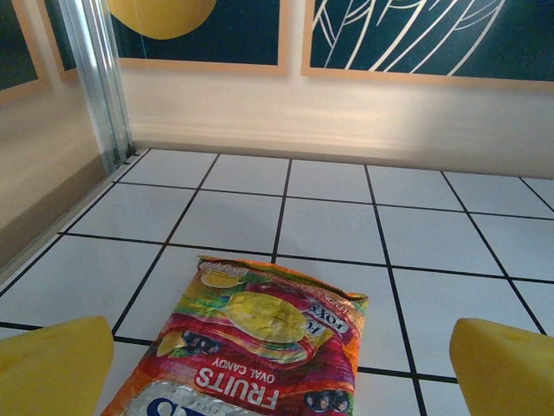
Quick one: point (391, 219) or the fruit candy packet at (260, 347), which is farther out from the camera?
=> point (391, 219)
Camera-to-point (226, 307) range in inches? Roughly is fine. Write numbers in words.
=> nine inches
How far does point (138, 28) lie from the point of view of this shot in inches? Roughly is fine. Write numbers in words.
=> seventeen inches
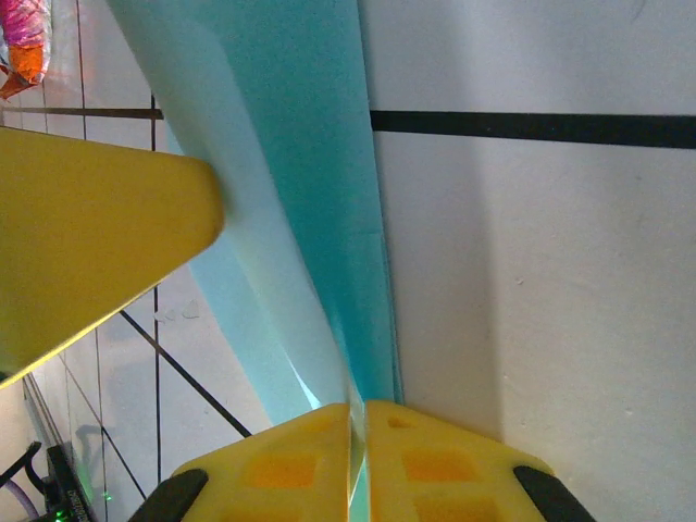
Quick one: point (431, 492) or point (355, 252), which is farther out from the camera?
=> point (355, 252)
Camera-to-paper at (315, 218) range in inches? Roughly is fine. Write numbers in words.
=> four inches
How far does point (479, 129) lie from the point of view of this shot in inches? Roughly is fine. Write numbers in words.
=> three inches
